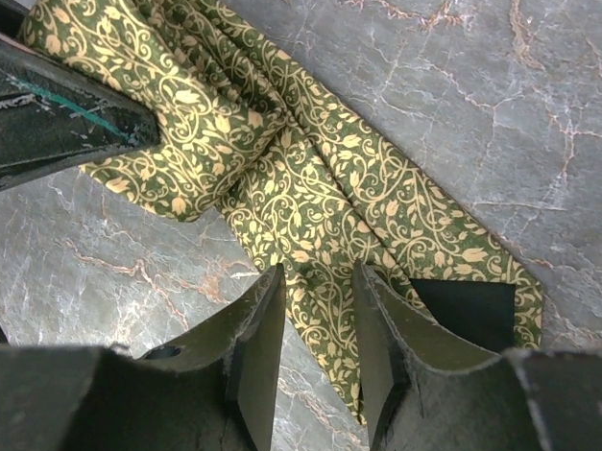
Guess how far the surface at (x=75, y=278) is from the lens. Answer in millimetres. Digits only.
234
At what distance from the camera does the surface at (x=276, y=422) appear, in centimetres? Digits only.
17.0
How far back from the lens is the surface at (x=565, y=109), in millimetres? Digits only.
126
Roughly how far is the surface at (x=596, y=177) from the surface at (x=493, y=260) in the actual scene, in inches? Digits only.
1.6
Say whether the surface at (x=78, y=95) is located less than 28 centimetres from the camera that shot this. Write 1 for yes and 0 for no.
1
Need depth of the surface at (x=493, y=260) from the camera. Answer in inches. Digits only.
5.1
